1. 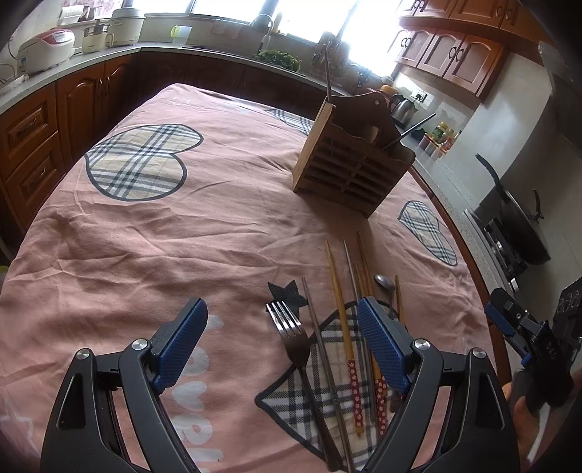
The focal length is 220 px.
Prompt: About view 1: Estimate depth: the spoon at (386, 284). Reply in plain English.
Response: Looks like 10.3 inches.

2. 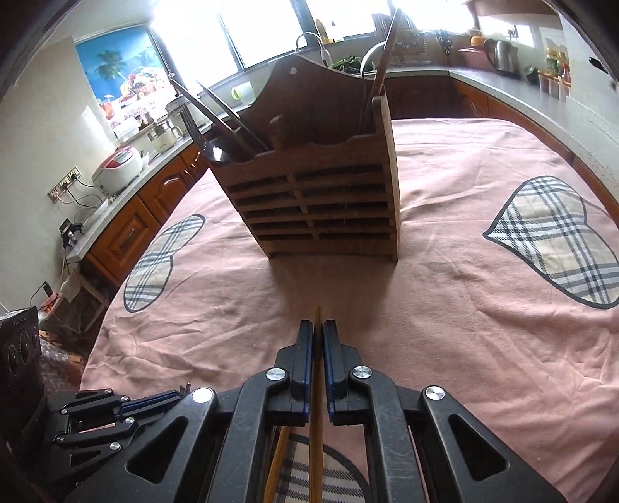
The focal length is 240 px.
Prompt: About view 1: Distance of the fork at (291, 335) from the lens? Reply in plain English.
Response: Approximately 6.9 inches.

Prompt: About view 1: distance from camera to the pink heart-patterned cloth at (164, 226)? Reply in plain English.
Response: It's about 7.9 inches away.

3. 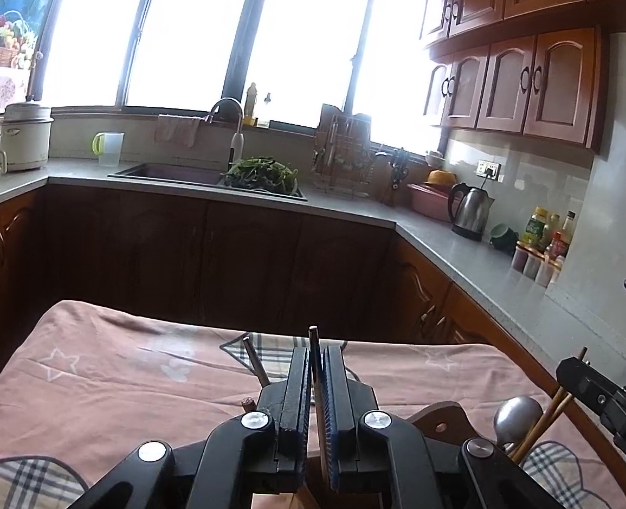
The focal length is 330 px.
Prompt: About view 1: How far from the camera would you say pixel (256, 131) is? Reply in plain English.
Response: 16.2 inches or so.

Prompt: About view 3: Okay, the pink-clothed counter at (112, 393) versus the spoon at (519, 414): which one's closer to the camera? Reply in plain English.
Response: The spoon is closer.

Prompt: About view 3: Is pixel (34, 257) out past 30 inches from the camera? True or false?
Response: true

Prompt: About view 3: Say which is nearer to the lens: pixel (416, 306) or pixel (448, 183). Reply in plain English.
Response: That would be pixel (416, 306).

